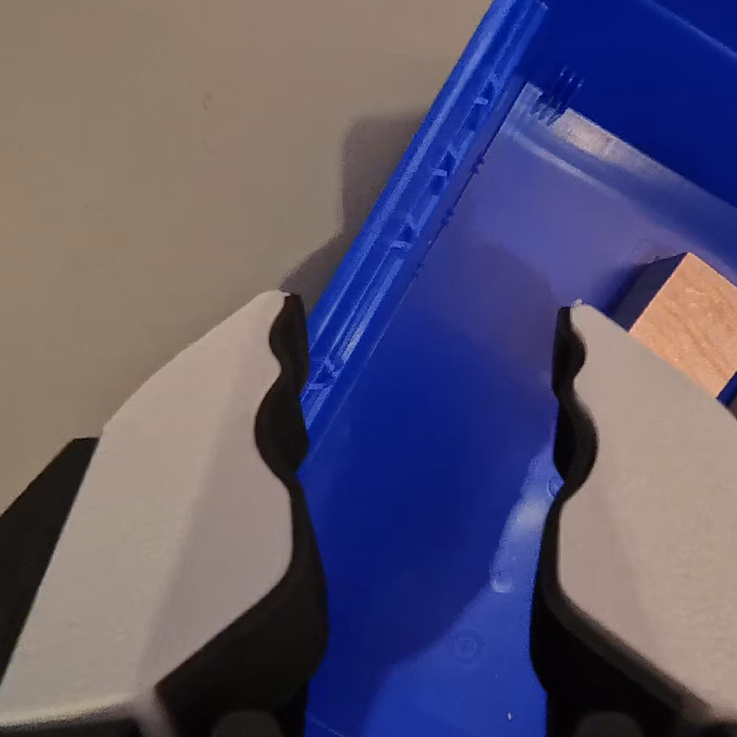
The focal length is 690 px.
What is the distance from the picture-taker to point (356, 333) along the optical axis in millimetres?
193

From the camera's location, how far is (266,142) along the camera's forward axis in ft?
0.891

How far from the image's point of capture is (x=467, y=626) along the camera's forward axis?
274 millimetres

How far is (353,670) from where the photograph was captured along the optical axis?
0.277m

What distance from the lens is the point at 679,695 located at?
6.0 cm

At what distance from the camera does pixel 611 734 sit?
5.7cm
